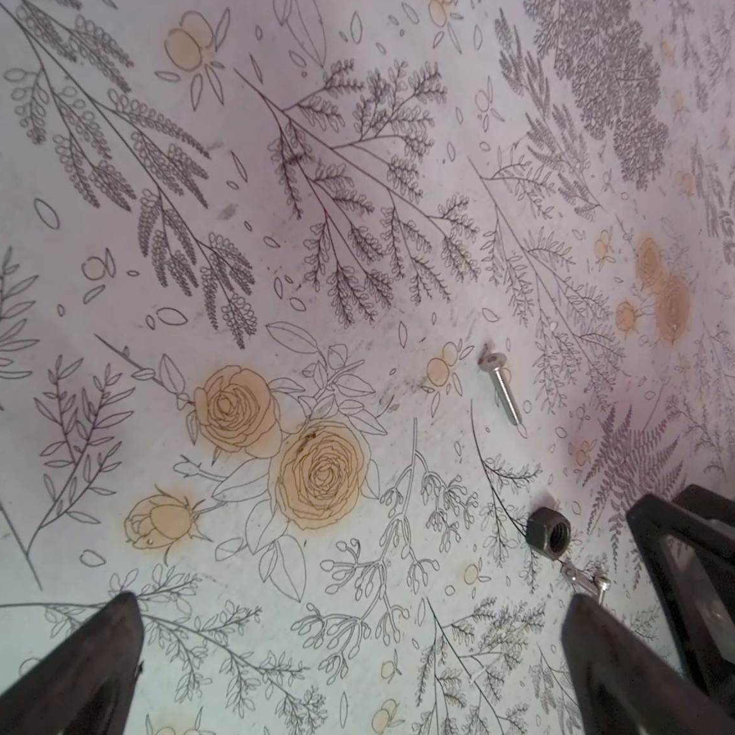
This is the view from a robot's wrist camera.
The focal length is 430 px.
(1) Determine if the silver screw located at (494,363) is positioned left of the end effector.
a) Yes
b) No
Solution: b) No
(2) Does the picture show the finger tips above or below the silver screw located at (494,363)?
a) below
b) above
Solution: a) below
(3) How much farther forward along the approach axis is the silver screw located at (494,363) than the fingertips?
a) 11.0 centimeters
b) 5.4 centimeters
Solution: a) 11.0 centimeters
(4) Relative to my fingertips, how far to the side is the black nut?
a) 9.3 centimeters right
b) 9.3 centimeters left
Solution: a) 9.3 centimeters right
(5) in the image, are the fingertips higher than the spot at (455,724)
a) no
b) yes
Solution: b) yes
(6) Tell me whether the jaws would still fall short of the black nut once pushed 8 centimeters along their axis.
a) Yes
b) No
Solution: a) Yes
